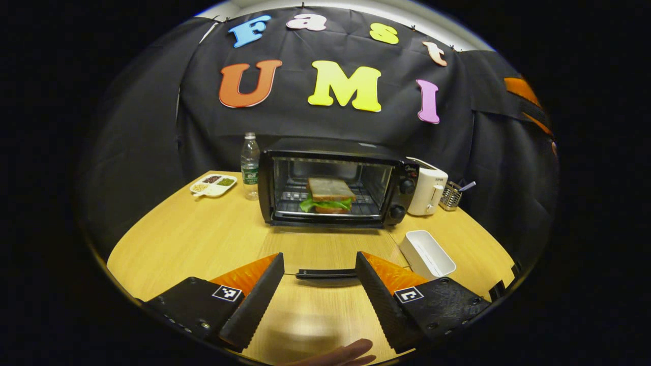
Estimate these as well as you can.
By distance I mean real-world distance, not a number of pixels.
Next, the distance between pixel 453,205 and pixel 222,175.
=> Approx. 35.4 inches.
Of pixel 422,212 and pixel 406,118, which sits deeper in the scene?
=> Pixel 406,118.
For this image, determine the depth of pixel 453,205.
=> Approx. 18.2 inches.
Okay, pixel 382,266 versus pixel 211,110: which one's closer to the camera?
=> Pixel 382,266.
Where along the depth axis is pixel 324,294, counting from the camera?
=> Approx. 8.1 inches.
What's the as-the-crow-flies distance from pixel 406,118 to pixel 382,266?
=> Approx. 30.2 inches.
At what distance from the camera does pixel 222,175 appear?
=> Approx. 21.7 inches.
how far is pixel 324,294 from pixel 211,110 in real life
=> Approx. 33.7 inches.
